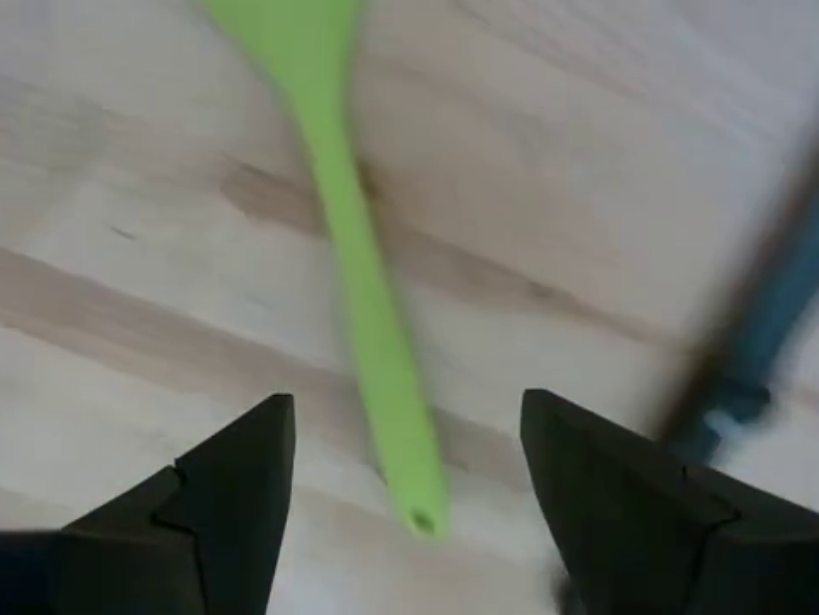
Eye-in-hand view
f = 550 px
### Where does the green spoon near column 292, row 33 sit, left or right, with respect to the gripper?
left

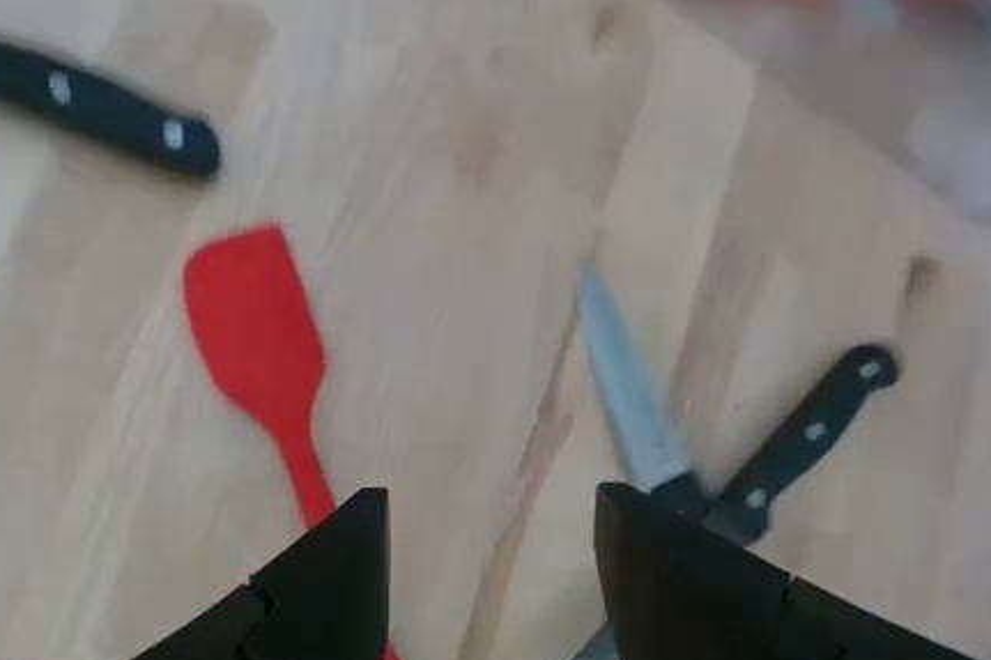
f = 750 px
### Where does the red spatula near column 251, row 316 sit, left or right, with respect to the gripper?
left

